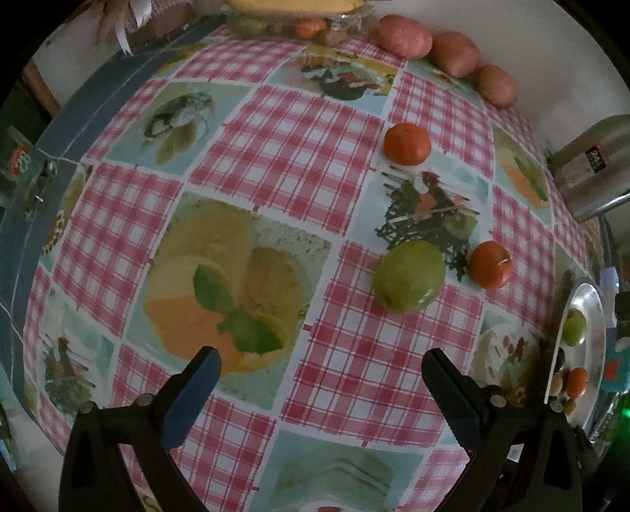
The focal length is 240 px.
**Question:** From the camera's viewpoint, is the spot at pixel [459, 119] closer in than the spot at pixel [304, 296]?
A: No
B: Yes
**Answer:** A: No

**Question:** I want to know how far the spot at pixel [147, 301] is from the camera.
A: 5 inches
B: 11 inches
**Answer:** A: 5 inches

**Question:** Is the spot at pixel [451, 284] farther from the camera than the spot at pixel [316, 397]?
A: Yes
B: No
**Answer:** A: Yes

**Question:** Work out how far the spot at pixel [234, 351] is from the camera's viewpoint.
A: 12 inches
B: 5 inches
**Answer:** B: 5 inches

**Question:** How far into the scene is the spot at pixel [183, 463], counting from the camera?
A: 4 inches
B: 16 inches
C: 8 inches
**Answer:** A: 4 inches

